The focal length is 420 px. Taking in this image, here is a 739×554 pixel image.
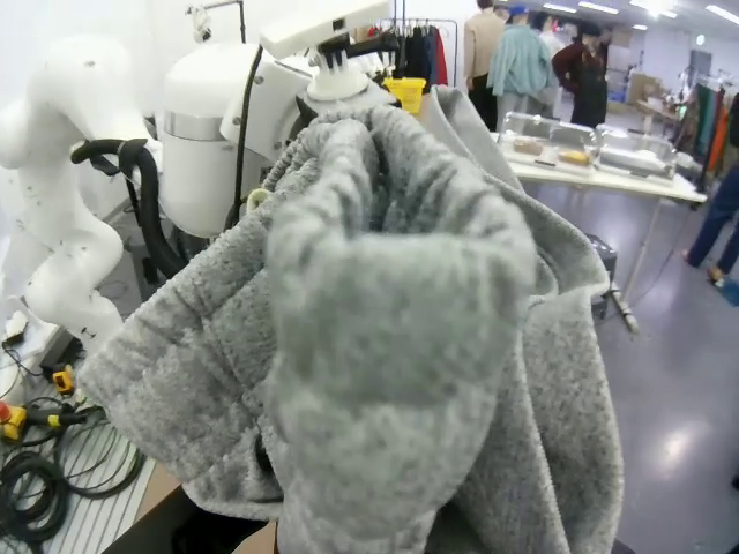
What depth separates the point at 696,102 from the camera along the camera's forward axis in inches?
126.09

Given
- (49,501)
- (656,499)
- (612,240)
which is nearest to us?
(49,501)

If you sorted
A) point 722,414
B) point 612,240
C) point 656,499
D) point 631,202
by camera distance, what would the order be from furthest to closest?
point 631,202
point 612,240
point 722,414
point 656,499

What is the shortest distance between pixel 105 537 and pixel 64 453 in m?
0.244

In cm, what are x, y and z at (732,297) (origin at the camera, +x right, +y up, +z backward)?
(257.2, -6.4, -216.0)

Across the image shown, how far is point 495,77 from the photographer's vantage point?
322.5 cm

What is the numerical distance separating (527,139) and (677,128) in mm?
3796

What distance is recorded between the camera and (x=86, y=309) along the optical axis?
0.679 m

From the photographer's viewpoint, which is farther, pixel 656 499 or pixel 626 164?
pixel 626 164

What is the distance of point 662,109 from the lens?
159.66 inches

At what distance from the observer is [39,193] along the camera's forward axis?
1.955 ft

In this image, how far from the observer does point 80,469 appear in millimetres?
679

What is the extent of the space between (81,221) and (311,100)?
0.676 meters

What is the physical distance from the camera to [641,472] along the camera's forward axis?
1358 mm

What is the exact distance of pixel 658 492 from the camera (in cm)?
126.7

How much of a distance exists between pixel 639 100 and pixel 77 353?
622.5cm

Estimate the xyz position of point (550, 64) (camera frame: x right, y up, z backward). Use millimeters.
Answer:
(1635, 2032, -3170)

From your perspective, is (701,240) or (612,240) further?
(612,240)

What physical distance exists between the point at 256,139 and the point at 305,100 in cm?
4.3

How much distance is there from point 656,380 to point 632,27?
486.2 cm

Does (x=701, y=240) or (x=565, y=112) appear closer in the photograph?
(x=701, y=240)

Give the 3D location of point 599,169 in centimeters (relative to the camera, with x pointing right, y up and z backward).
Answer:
(104.8, 54.3, -165.6)

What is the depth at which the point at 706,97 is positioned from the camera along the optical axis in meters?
3.066
